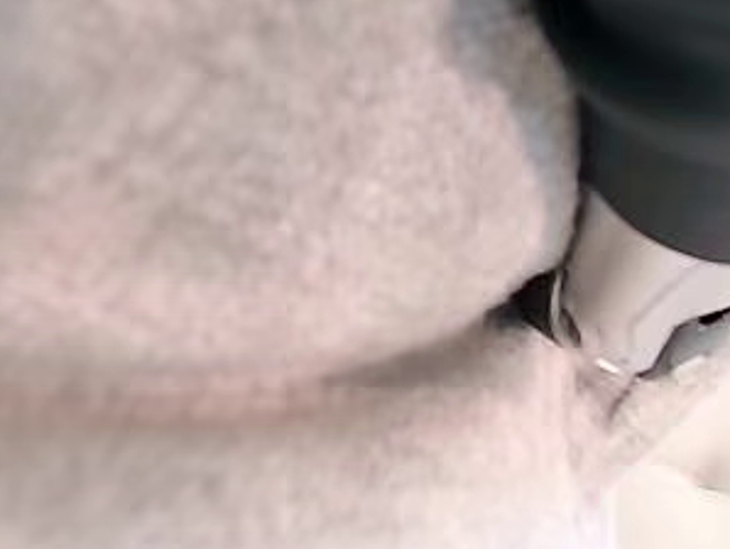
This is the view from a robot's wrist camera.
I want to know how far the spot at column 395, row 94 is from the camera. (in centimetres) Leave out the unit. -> 7
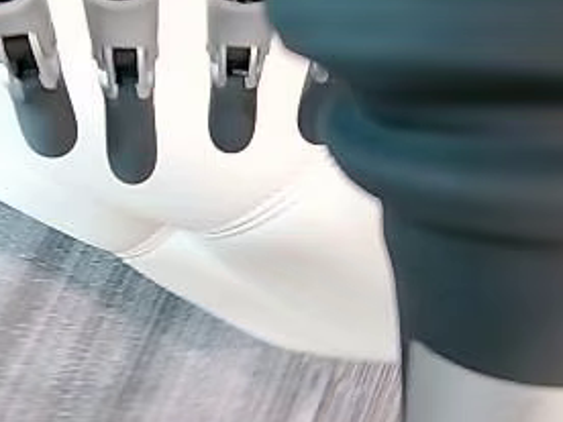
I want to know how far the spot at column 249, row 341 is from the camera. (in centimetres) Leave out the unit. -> 65
